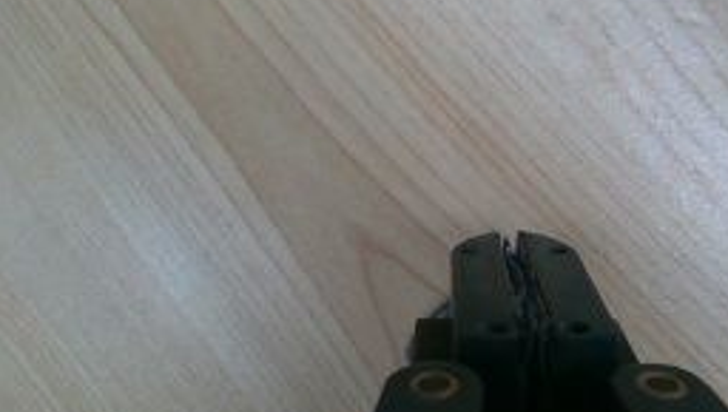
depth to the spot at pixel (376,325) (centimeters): 12.3
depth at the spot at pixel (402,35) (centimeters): 12.4
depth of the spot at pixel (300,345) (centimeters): 12.7
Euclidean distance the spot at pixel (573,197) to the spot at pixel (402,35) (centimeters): 4.6
